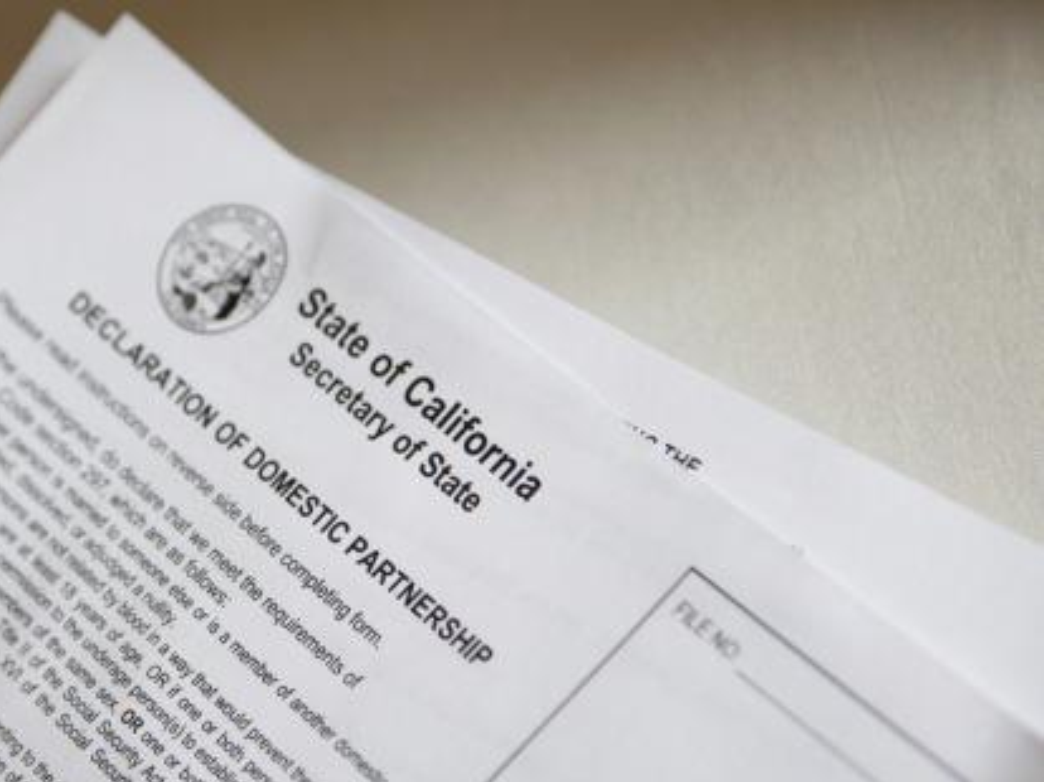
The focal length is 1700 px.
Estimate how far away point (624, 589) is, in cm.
22.5
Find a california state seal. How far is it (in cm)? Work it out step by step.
Position in the image: (220, 268)
Edges: (172, 319), (271, 218)
Size in the image = √((271 − 172)² + (319 − 218)²) = 141 px
Real size ≈ 2.0 cm
Depth = focal length × real size ÷ size in the image = 1700 × 2.0 ÷ 141 = 24.1 cm
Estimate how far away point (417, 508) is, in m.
0.23
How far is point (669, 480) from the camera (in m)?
0.23
